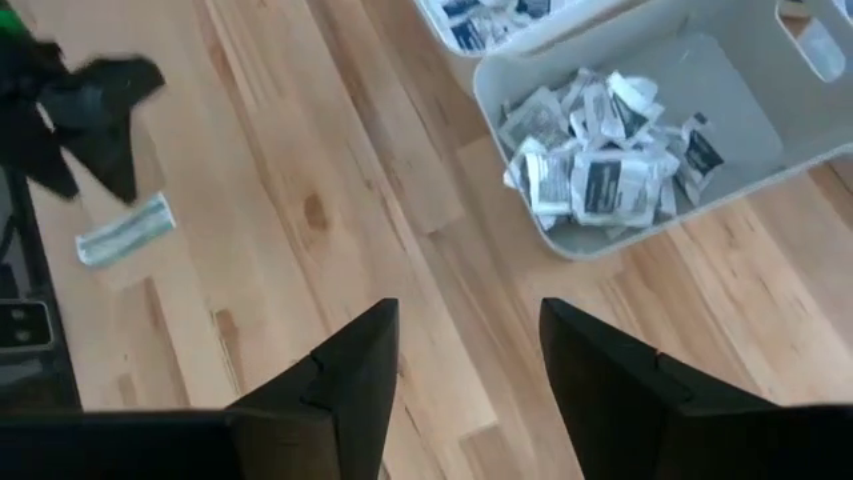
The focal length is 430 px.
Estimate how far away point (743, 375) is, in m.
0.279
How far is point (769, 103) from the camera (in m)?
0.291
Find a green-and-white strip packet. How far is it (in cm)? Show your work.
Position in the image: (124, 231)
Opposite edges: (79, 258), (169, 209)
Apparent size = √((169 − 79)² + (258 − 209)²) = 102 px
Real size ≈ 9.3 cm
Depth = focal length × real size ÷ apparent size = 430 × 9.3 ÷ 102 = 39.2 cm
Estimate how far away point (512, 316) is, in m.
0.311
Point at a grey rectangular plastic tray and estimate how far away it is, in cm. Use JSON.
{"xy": [747, 154], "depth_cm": 29.8}
